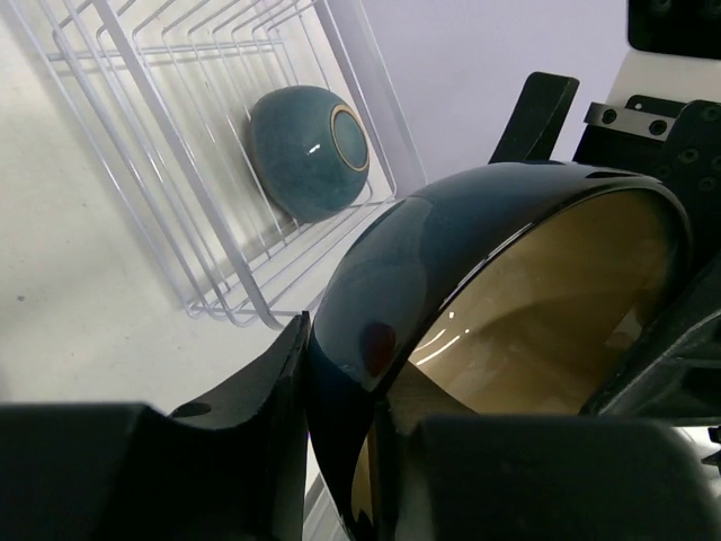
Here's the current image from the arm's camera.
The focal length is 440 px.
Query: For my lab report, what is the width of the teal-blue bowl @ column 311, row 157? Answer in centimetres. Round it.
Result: 12 centimetres
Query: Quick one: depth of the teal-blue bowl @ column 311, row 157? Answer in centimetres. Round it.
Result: 40 centimetres
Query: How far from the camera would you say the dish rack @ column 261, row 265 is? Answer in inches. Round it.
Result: 17 inches
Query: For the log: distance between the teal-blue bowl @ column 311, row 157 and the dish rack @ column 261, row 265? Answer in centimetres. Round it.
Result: 11 centimetres
